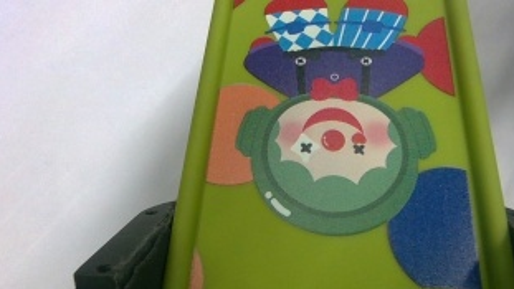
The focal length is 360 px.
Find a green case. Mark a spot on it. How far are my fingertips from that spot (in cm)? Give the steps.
Where the fingertips would meet: at (324, 222), depth ≈ 11.4 cm
Green case: at (341, 288), depth ≈ 7.0 cm
Ahead = object depth - fingertip depth = 7.0 - 11.4 = -4.4 cm
Right of the fingertips ≈ 0.0 cm
Down from the fingertips ≈ 1.0 cm
Distance = sqrt(ahead^2 + right^2 + down^2) = sqrt((-4.4)^2 + 0.0^2 + 1.0^2) = 4.5 cm
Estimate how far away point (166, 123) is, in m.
0.18
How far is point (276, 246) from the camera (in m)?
0.07
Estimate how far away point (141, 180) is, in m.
0.17
